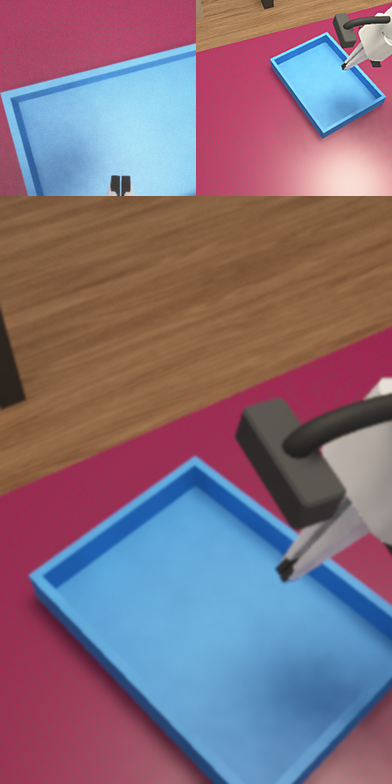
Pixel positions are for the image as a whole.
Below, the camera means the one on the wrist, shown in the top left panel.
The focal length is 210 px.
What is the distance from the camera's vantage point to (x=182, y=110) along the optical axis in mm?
279

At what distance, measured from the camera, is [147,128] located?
10.67 inches

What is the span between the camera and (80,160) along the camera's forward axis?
257 millimetres

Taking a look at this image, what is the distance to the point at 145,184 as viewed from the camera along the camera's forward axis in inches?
10.14

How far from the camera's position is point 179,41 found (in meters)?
0.30

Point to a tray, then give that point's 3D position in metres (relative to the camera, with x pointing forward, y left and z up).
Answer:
(138,135), at (0.268, -0.053, -0.048)

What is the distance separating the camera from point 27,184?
219 millimetres

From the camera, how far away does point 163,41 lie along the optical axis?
0.30 meters
